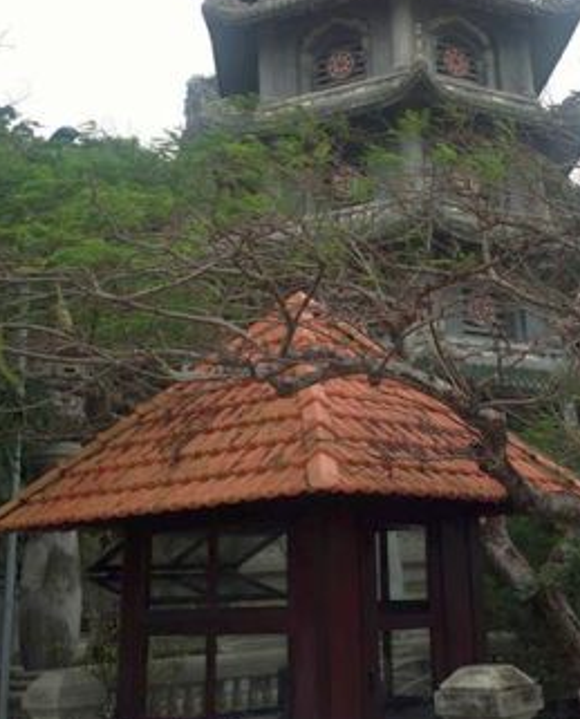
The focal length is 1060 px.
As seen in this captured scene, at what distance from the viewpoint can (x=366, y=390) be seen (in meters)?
6.97

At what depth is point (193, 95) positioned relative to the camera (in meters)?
24.8

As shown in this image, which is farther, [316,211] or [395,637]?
[395,637]

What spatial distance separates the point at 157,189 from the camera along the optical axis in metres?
11.1

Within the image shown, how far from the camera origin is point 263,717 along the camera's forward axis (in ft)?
22.5

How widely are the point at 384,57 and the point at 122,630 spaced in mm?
16315

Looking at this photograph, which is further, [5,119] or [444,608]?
[5,119]

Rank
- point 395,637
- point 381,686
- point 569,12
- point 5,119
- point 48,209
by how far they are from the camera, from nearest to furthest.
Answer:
point 381,686
point 48,209
point 395,637
point 5,119
point 569,12

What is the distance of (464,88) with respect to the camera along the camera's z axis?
20.4 m

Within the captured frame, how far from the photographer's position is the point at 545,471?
711cm

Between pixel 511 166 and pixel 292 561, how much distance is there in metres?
3.72

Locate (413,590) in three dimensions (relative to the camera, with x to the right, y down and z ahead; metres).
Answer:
(1.55, 2.85, 13.56)

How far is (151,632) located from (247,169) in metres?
6.22

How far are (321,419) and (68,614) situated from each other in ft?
20.2

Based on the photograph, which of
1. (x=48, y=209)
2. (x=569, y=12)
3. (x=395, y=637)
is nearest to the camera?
(x=48, y=209)

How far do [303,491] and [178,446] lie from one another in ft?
4.88

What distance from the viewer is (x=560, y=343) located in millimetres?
8137

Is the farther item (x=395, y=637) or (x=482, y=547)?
(x=395, y=637)

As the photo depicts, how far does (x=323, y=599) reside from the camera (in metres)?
5.69

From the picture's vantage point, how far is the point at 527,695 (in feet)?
15.5

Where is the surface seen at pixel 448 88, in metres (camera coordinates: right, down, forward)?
(3.06, -5.21, 19.90)

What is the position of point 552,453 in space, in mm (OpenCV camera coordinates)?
(2953, 1054, 11980)

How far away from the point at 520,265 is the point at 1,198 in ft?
16.6
